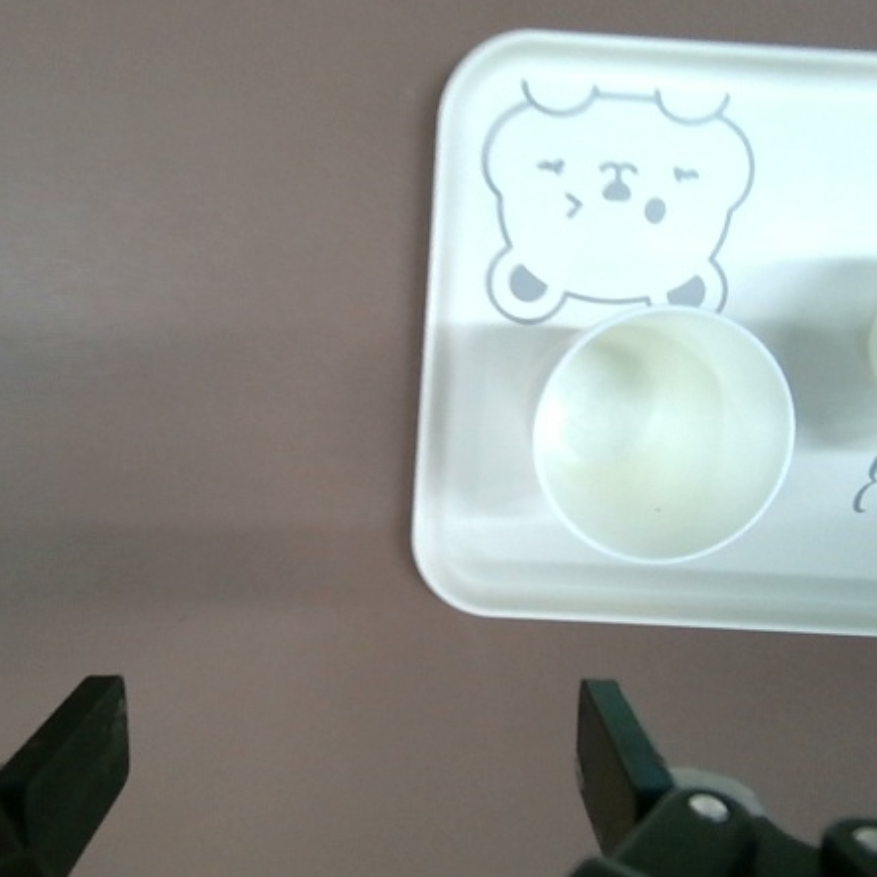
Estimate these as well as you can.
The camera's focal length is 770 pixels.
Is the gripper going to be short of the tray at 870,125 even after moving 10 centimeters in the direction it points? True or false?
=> True.
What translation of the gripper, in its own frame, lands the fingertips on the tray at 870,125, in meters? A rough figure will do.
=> Shift 0.19 meters right, 0.17 meters up and 0.14 meters forward.
